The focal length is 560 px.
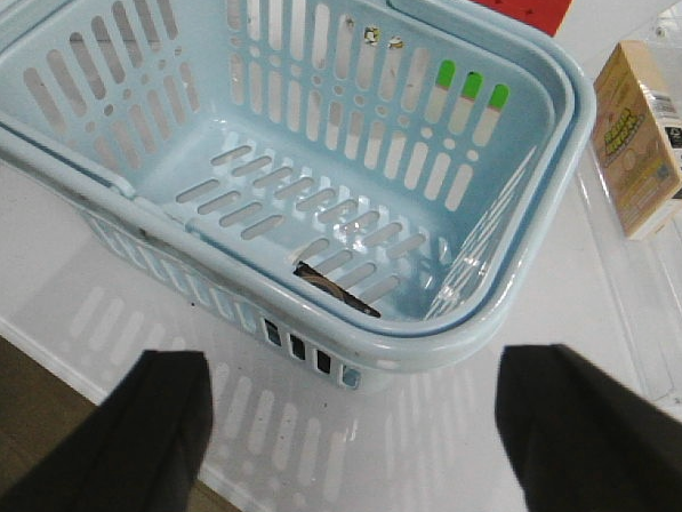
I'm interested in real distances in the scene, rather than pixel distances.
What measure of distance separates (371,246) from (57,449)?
1.263 ft

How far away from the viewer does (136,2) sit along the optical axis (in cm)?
37.7

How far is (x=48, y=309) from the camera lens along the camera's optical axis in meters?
0.421

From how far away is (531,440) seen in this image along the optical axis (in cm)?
9.4

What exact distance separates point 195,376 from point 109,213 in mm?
181

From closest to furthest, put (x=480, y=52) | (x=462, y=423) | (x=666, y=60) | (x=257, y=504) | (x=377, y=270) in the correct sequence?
(x=480, y=52) → (x=257, y=504) → (x=462, y=423) → (x=377, y=270) → (x=666, y=60)

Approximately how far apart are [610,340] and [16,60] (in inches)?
17.66

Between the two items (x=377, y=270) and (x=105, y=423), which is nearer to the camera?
(x=105, y=423)

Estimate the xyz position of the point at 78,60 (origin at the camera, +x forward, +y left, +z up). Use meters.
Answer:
(0.355, 0.166, 0.124)

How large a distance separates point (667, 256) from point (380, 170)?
0.848 feet

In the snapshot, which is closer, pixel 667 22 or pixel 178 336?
pixel 178 336

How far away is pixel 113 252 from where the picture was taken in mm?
439

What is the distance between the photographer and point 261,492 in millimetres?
373

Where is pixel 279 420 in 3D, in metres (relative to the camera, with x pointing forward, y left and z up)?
(0.395, 0.043, -0.113)

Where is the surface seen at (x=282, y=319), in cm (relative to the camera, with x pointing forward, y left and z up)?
(24.6, 2.5, -2.8)

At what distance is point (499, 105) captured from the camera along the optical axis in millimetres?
366

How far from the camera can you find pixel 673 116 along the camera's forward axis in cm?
44.4

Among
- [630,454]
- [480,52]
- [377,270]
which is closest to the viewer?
[630,454]

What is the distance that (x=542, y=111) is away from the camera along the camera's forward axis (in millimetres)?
333

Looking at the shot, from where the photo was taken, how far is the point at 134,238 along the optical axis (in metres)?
0.265

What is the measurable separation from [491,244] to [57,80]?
27.6cm

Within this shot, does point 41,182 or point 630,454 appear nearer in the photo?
point 630,454

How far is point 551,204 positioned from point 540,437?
0.202 metres
